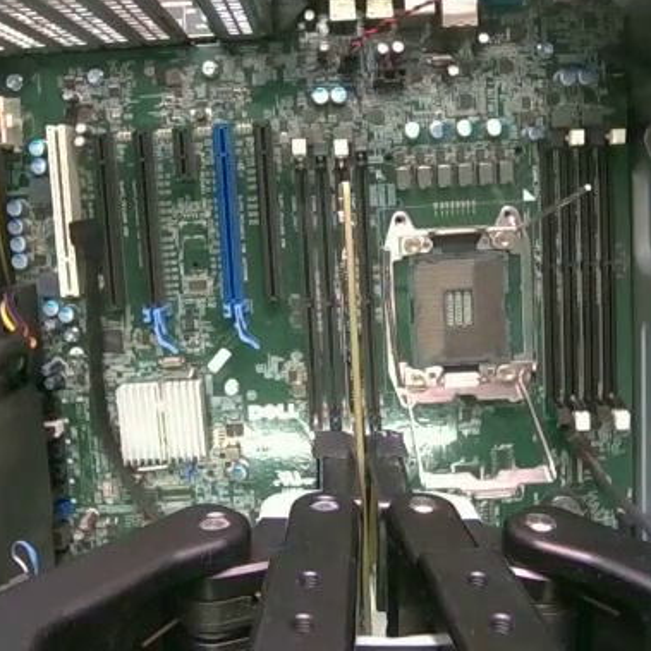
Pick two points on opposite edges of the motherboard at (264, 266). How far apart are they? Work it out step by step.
True size ≈ 31.6 cm
Endpoints: (22, 280), (628, 245)
Size in pixels = √((628 - 22)² + (280 - 245)²) = 607 px
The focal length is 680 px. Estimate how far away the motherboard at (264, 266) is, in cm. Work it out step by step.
Distance = focal length · true size / size in pixels = 680 · 31.6 / 607 = 35.4 cm
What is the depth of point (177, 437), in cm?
35.3
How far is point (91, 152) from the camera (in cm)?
34.6
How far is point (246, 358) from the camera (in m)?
0.356
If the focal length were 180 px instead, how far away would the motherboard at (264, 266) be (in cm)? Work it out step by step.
Distance = focal length · true size / size in pixels = 180 · 31.6 / 607 = 9.4 cm
